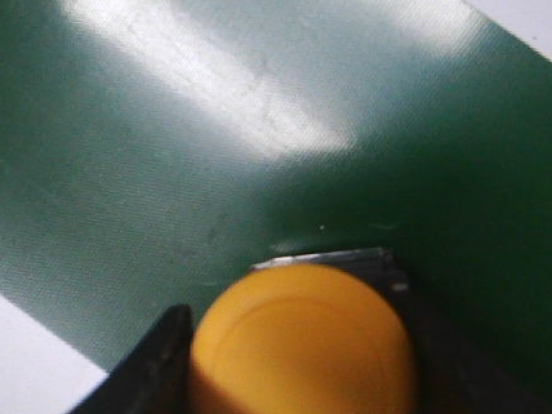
Operator: I want to know how far the spot at (216, 1) is from the yellow cap located at (301, 379).
Robot: 11.9cm
Operator: The spot at (52, 338) vs the spot at (307, 190): how much deeper into the scene is the first?
Robot: 8.5cm
Operator: Give me the range from the camera to the yellow cap located at (301, 379).
Robot: 9.5cm
Operator: The spot at (341, 276) further away than the spot at (216, 1)? Answer yes or no.
Robot: no
Operator: Depth estimate for the spot at (512, 148), please.
Robot: 17.3cm
